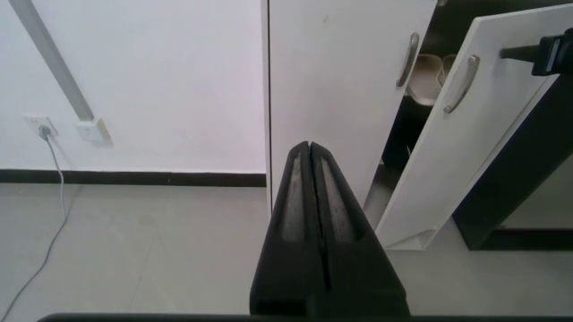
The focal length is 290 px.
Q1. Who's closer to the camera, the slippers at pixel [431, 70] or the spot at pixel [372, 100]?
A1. The spot at pixel [372, 100] is the nearer one.

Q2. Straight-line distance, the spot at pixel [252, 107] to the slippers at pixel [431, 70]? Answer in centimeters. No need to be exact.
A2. It's about 47 cm.

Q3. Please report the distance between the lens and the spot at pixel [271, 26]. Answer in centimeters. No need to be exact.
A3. 42 cm.

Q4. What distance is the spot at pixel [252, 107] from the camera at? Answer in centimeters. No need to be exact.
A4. Estimated at 85 cm.

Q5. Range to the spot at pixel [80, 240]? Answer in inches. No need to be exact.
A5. The spot at pixel [80, 240] sits about 37 in away.

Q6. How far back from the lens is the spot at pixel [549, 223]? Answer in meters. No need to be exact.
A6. The depth is 0.88 m.

